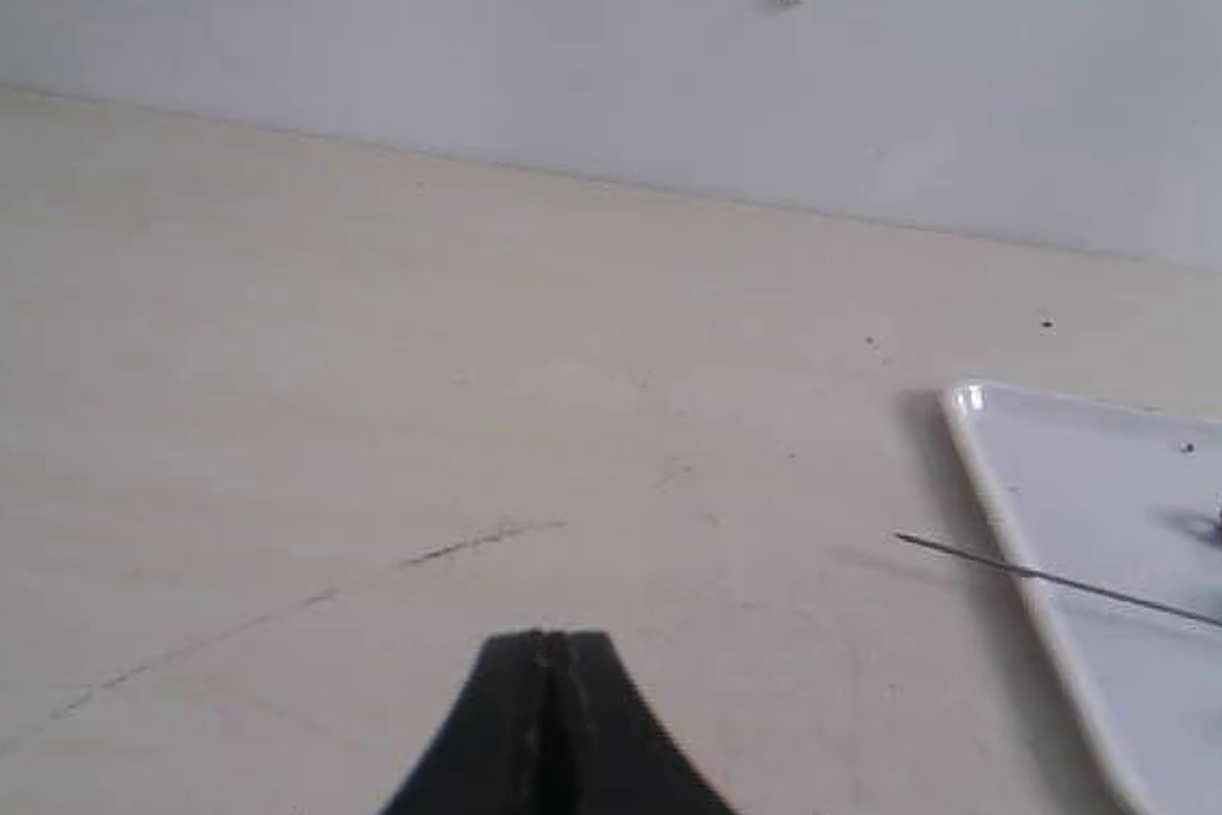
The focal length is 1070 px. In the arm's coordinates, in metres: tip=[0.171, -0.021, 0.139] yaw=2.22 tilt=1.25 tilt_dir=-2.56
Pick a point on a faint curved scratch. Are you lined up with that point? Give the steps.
Faint curved scratch: pixel (469, 541)
Spot straight below the gripper: below the image
Error right in the image: about 0.013 m
Error up in the image: about 0.200 m
Image right, in the arm's axes = (cos(yaw), sin(yaw)) = (cos(2.22), sin(2.22)) = (-0.605, 0.797)
Image up, in the arm's axes = (-sin(yaw), cos(yaw)) = (-0.797, -0.605)
Move = error right * image right + error up * image up = 0.013 * (-0.605, 0.797) + 0.200 * (-0.797, -0.605) = (-0.167, -0.111) m
New position = tip + move = (0.171, -0.021) + (-0.167, -0.111) = (0.004, -0.132) m
Distance to move = sqrt((-0.167)^2 + (-0.111)^2) = 0.201 m
Lined up (within 0.02 m)? 0.201 >= 0.02, so no
